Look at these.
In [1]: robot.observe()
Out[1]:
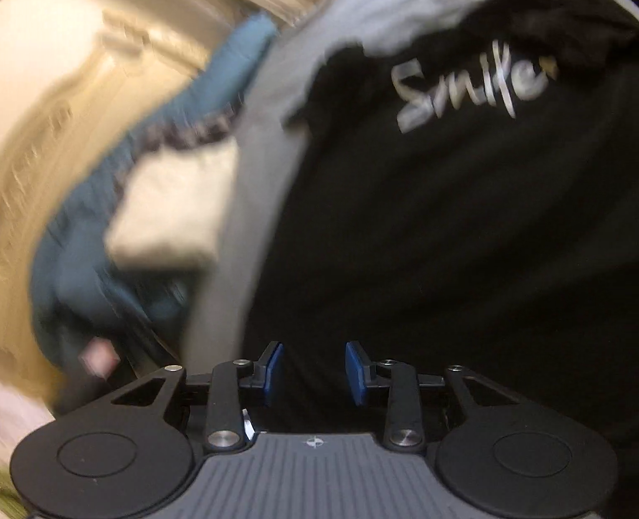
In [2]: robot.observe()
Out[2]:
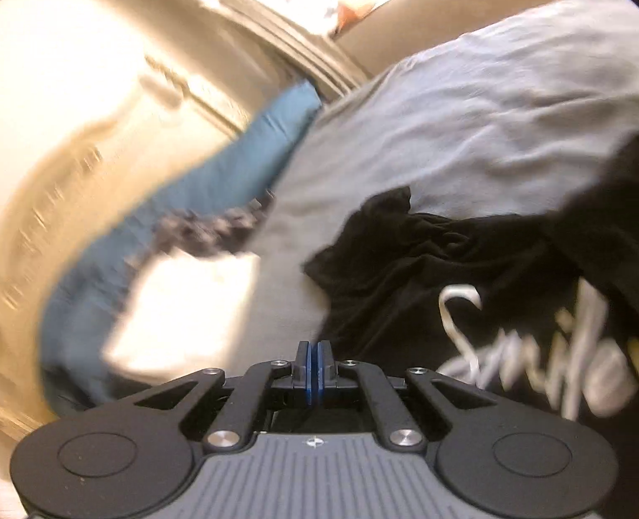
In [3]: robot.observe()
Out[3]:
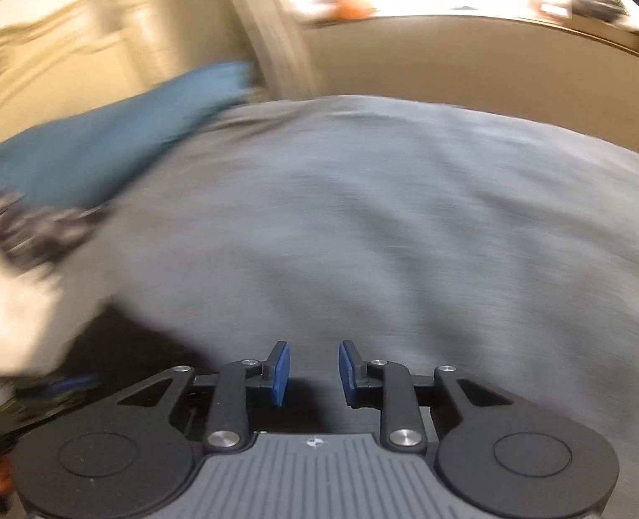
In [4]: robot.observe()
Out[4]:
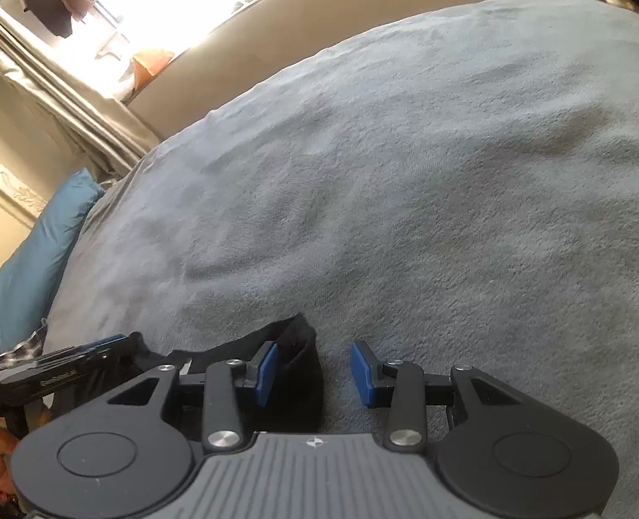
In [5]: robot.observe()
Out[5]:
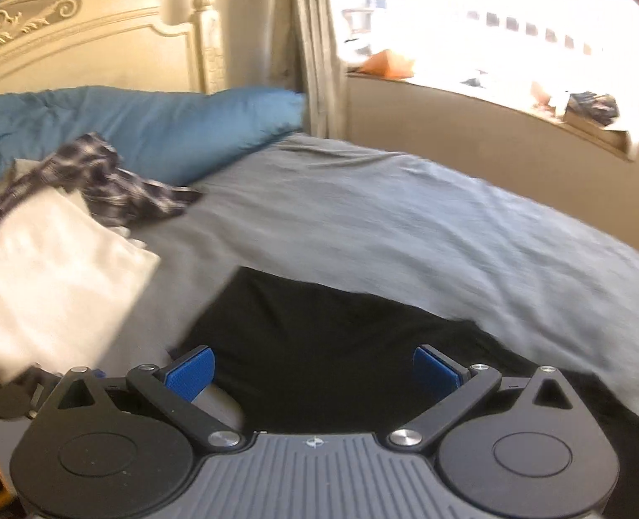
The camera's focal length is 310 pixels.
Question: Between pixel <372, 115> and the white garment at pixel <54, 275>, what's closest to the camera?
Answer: The white garment at pixel <54, 275> is closer to the camera.

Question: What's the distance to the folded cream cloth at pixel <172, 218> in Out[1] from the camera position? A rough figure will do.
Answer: The camera is 497 mm from the folded cream cloth at pixel <172, 218> in Out[1].

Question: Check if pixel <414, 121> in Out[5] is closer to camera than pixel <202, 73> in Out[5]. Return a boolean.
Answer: false

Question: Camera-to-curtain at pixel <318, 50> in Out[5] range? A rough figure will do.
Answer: It's roughly 1151 mm from the lens.

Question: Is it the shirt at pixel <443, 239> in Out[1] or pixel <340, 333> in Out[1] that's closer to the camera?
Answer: The shirt at pixel <443, 239> in Out[1] is nearer the lens.

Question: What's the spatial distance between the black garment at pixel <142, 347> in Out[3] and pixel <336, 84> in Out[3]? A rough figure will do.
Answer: Around 1334 mm.

